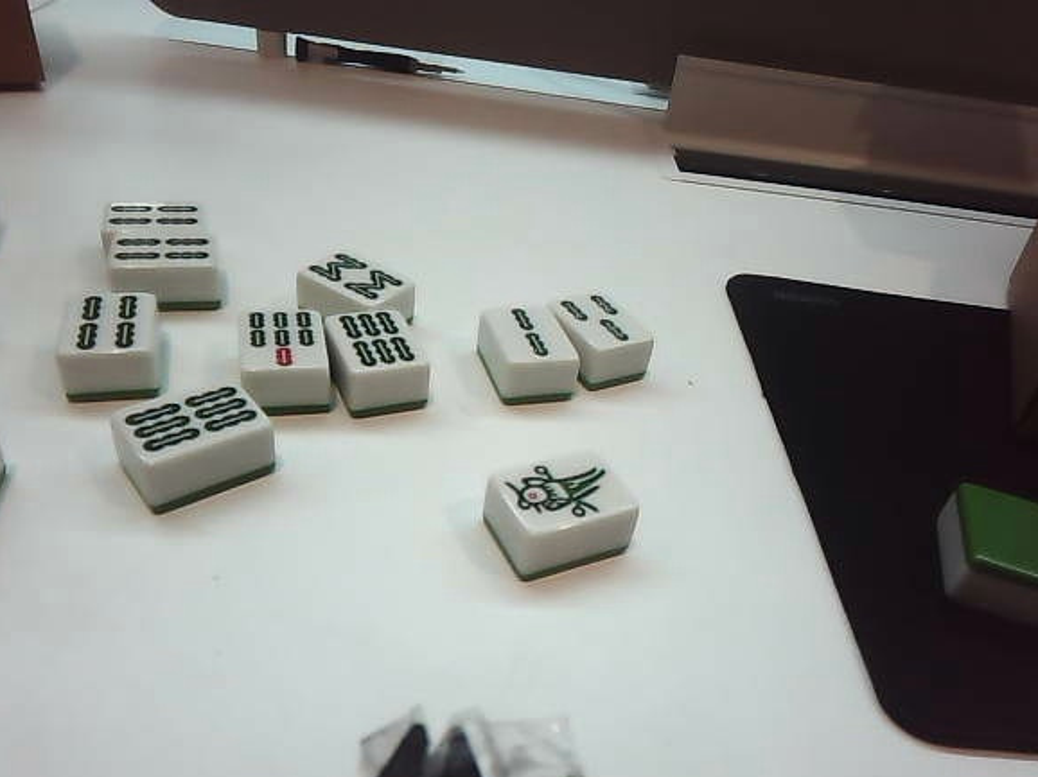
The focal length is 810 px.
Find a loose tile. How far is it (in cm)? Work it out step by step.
Pixel: (557, 512)
Opposite edges: (490, 533), (630, 493)
Size in pixels = √((630 − 490)² + (533 − 493)²) = 146 px
Real size ≈ 5.0 cm
Depth = focal length × real size ÷ size in pixels = 810 × 5.0 ÷ 146 = 27.7 cm
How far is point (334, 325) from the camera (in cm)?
34.0
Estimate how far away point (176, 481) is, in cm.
27.0
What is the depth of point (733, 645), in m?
0.260
